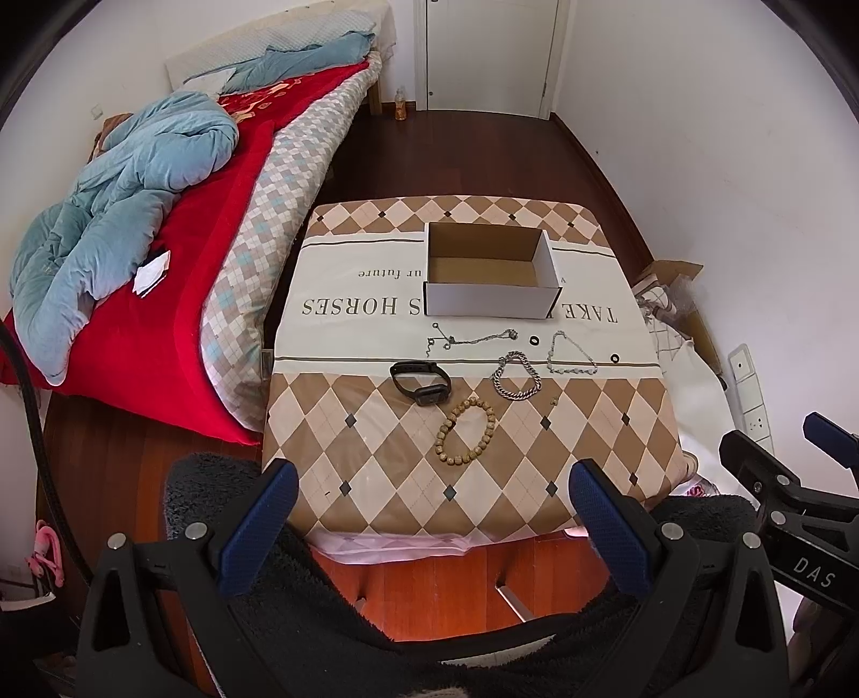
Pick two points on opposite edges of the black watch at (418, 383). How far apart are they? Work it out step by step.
True size ≈ 7.2 cm
Edge pixels: (393, 383), (451, 383)
Size in pixels = 451 − 393 = 58 px
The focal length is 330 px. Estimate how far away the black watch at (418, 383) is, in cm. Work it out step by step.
Distance from the camera = focal length × true size / size in pixels = 330 × 7.2 / 58 = 41.0 cm
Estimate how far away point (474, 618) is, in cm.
62.0
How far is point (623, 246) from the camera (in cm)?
117.5
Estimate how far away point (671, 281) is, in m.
0.77
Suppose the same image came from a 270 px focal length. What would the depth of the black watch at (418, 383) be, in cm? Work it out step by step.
Distance from the camera = focal length × true size / size in pixels = 270 × 7.2 / 58 = 33.5 cm
